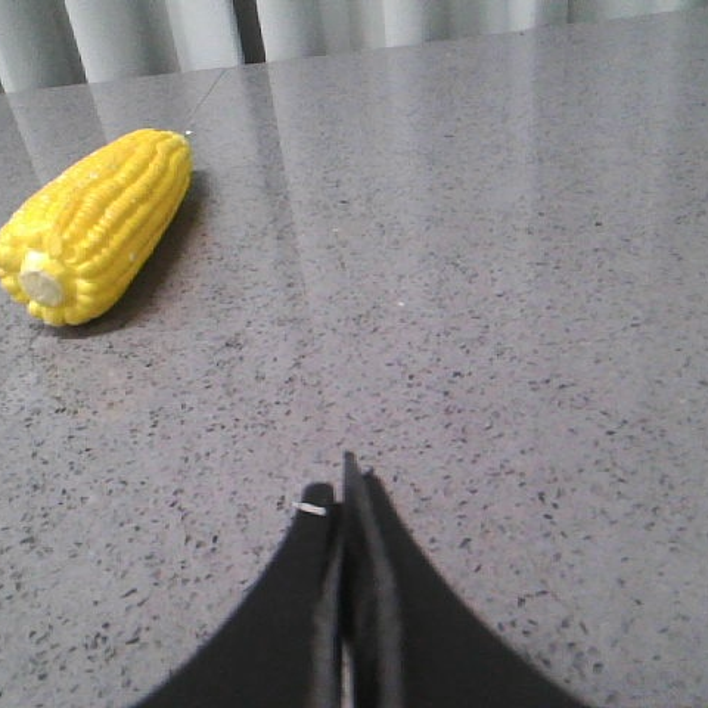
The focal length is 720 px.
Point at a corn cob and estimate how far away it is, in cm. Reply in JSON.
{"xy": [93, 224], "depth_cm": 28.6}
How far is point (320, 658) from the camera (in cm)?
6.8
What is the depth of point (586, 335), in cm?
25.0
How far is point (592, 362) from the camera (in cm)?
23.8
